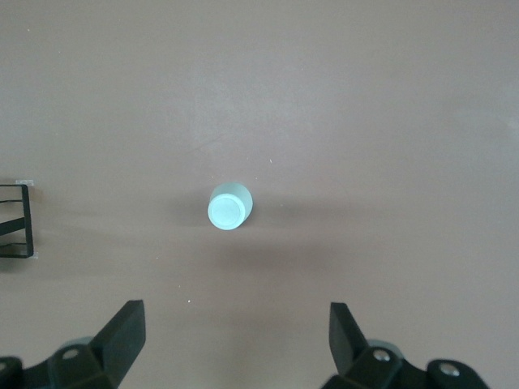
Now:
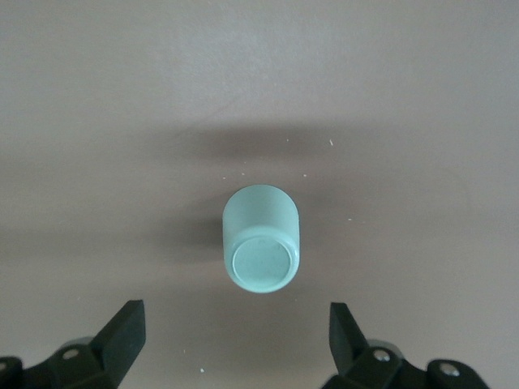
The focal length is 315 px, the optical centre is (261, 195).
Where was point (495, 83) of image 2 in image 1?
[356, 135]
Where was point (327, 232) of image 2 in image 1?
[268, 212]
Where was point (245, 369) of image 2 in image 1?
[217, 302]
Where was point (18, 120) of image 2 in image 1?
[108, 139]
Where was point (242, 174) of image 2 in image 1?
[222, 175]
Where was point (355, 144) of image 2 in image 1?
[283, 162]
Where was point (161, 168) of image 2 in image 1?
[179, 169]
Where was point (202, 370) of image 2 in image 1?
[189, 301]
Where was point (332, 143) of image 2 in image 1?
[271, 161]
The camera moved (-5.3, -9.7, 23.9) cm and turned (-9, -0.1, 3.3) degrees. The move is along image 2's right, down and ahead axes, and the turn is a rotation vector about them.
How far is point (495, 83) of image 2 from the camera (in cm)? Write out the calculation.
In image 1: (356, 135)
Lens distortion: small
With the camera's turn undone = (356, 135) rotated by (9, 0.1, -3.3) degrees = (356, 76)
Parallax in x = 356 - 495 = -139 px
Pixels from centre = 356 - 261 = 95 px
Depth = (focal length × move right - pixels from centre × move ahead) / parallax = (315 × (-5.3) - 95 × 23.9) / (-139) = (-1669.5 - 2270.5) / (-139) = -3940 / (-139) = 28.3 cm
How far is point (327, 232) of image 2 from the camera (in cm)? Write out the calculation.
In image 1: (268, 212)
Lens distortion: small
With the camera's turn undone = (268, 212) rotated by (9, 0.1, -3.3) degrees = (268, 162)
Parallax in y = 162 - 232 = -70 px
Pixels from centre = 162 - 195 = -33 px
Depth = (focal length × move down - pixels from centre × move ahead) / parallax = (315 × (-9.7) - (-33) × 23.9) / (-70) = (-3055.5 - (-788.7)) / (-70) = -2266.8 / (-70) = 32.4 cm
